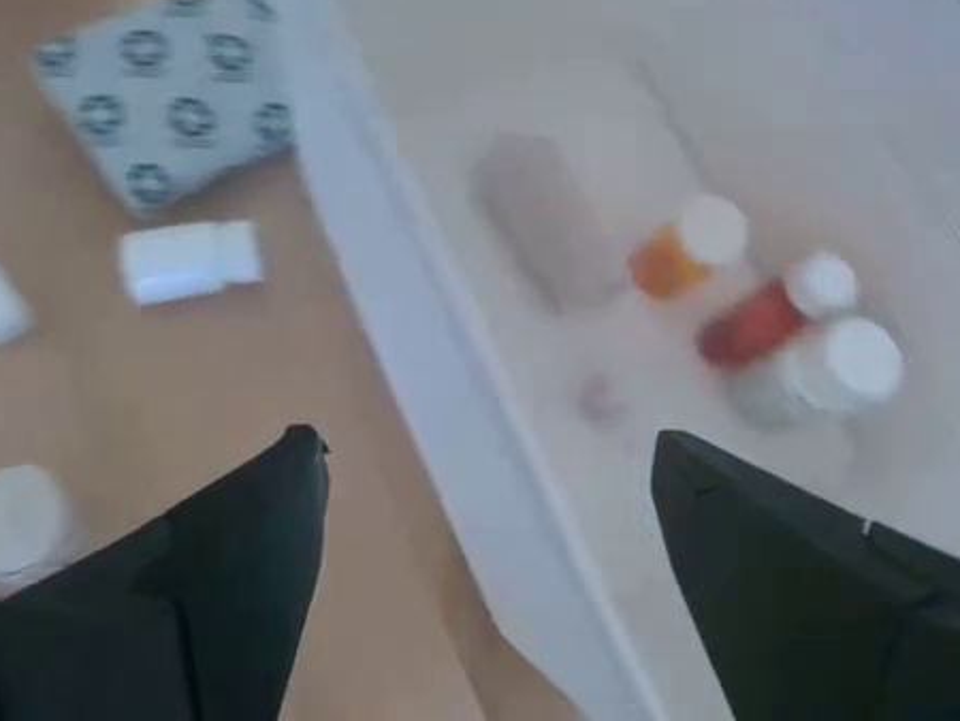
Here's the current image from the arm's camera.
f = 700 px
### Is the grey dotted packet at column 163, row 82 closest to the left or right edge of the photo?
Left.

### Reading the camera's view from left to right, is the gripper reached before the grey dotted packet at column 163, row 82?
No.

